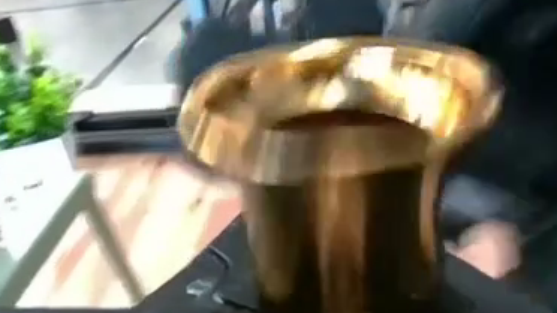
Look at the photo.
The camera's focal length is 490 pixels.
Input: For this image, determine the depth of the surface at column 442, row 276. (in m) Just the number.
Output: 0.068
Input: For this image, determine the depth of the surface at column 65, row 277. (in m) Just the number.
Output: 0.414
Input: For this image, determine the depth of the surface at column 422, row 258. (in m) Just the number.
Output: 0.067
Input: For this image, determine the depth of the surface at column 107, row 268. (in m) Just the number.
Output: 0.417
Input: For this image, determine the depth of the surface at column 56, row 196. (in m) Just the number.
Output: 0.242
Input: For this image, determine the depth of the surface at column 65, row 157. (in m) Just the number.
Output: 0.476
